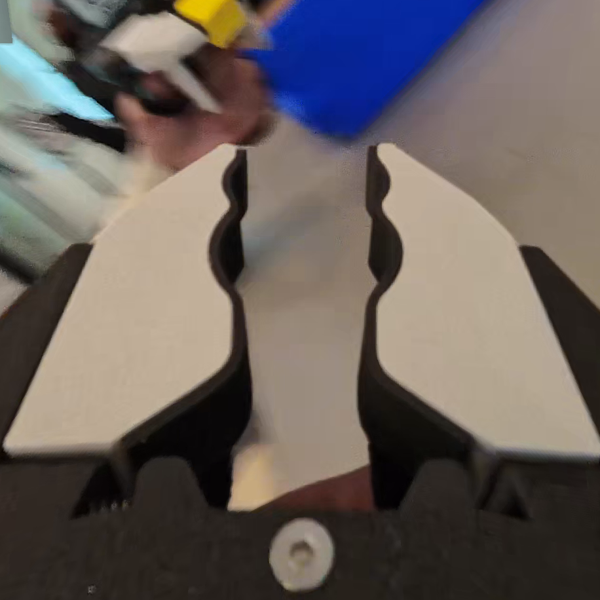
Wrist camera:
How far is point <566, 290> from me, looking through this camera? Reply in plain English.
The distance from the camera to point <566, 290> is 0.085 meters.

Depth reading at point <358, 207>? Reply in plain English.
The range from the camera to point <358, 207> is 0.393 meters.

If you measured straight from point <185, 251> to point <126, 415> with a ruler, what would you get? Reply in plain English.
Taking depth into account, point <185, 251> and point <126, 415> are 0.031 meters apart.

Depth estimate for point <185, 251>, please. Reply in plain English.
In camera coordinates, point <185, 251> has a depth of 0.091 meters.

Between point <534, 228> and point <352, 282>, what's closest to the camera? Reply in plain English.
Looking at point <534, 228> and point <352, 282>, the camera sits closer to point <534, 228>.

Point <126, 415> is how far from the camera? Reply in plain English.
Seen from the camera, point <126, 415> lies at a depth of 0.070 meters.

